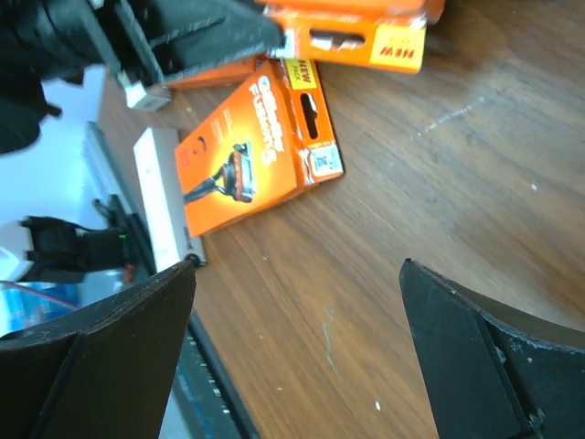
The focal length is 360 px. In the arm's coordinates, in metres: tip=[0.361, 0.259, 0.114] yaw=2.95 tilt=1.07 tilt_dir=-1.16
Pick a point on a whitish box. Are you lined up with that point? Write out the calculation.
Whitish box: pixel (165, 196)
Spot straight below the gripper: (416, 246)
Error right in the picture ≈ -0.283 m
Error up in the picture ≈ 0.033 m
Picture right, in the arm's axes = (cos(yaw), sin(yaw)) = (cos(2.95), sin(2.95)) = (-0.982, 0.190)
Picture up, in the arm's axes = (-sin(yaw), cos(yaw)) = (-0.190, -0.982)
Move = error right * picture right + error up * picture up = -0.283 * (-0.982, 0.190) + 0.033 * (-0.190, -0.982) = (0.272, -0.086) m
New position = tip + move = (0.361, 0.259) + (0.272, -0.086) = (0.633, 0.173) m
Distance to move = sqrt(0.272^2 + (-0.086)^2) = 0.285 m
Lined up (within 0.02 m)? 0.285 >= 0.02, so no
